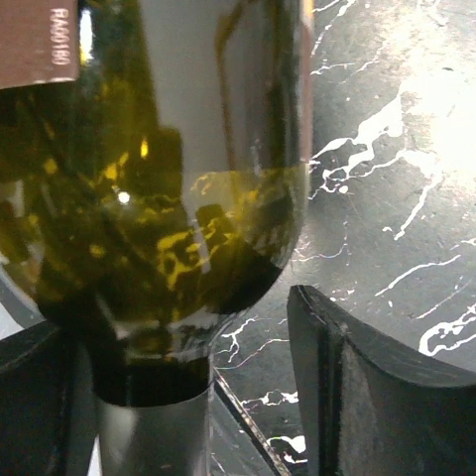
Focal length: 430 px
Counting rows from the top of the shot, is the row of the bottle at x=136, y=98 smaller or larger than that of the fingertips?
The row number is smaller for the bottle at x=136, y=98.

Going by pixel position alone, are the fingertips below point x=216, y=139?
Yes.

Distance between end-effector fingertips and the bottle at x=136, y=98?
The bottle at x=136, y=98 is 3.5 inches away.

